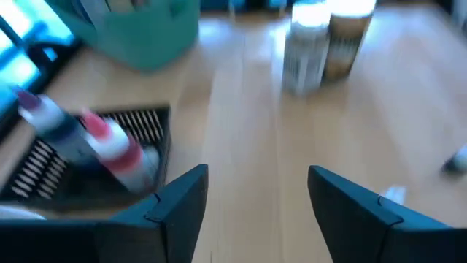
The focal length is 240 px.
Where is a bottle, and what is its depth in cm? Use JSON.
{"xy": [132, 163], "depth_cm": 21.4}
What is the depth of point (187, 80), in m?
0.388
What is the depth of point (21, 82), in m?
0.412
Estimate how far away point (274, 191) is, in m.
0.256
